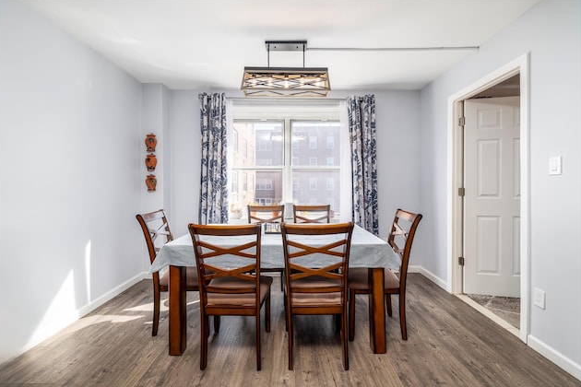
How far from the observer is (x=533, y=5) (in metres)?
2.23

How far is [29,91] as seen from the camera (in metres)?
2.23

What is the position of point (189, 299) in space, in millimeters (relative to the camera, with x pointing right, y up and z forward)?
(-1052, -1108, 3247)

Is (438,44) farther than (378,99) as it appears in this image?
No

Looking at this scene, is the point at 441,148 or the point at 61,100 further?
the point at 441,148

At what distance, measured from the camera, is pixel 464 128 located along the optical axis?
3.30 m

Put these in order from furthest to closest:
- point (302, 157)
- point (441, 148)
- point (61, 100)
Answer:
1. point (302, 157)
2. point (441, 148)
3. point (61, 100)

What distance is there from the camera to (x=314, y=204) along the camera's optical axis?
4409 millimetres

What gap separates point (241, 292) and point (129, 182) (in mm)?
2439

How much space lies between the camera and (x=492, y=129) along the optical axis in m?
3.25

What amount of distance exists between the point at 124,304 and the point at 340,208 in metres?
2.70

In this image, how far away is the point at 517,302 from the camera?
312 cm

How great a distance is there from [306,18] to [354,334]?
2471mm

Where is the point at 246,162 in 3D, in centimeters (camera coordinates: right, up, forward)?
(-62, 44, 439)

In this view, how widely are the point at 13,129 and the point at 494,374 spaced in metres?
3.49

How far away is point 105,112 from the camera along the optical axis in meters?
3.18

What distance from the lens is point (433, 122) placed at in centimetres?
381

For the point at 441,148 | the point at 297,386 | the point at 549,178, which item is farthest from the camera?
the point at 441,148

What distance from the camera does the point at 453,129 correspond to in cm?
334

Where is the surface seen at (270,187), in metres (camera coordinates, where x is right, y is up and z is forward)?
(-0.28, 0.09, 4.42)

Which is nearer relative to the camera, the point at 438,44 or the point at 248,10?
the point at 248,10

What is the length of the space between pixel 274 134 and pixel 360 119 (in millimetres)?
1188

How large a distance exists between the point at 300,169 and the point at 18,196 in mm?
3037
